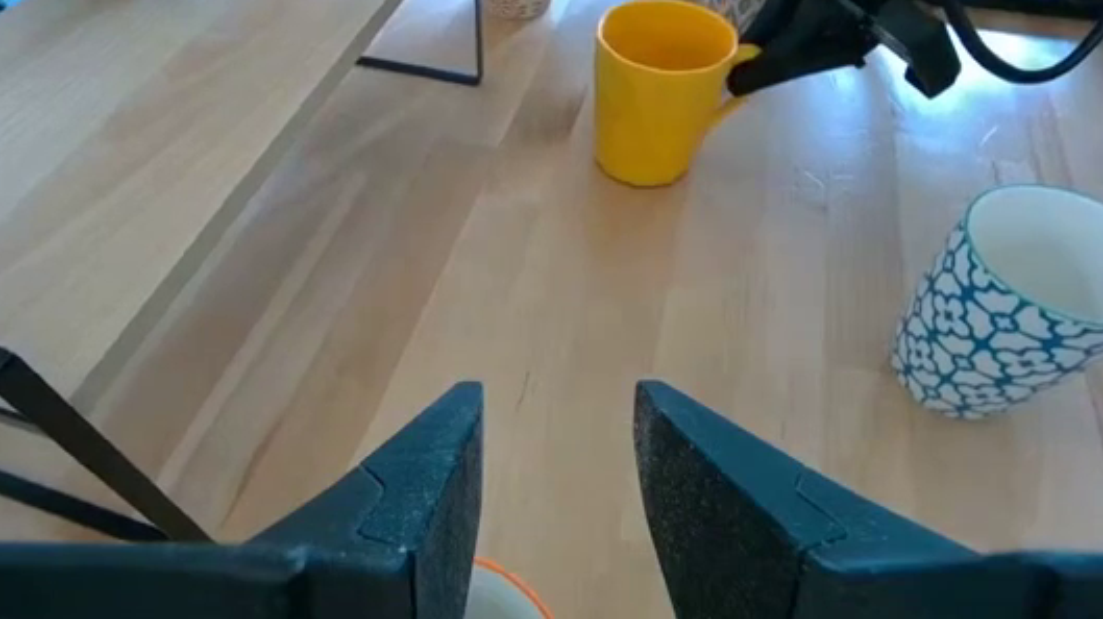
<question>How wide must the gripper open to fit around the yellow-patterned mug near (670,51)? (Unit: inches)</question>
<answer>3.7 inches.</answer>
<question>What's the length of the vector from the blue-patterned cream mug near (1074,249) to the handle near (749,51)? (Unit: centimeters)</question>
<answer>20.9 centimeters.</answer>
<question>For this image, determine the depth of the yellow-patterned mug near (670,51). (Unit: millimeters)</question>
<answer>468 millimeters.</answer>
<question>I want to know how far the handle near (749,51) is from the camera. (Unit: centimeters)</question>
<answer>43.3 centimeters.</answer>
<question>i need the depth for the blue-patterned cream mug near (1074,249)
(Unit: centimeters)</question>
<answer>32.2 centimeters.</answer>
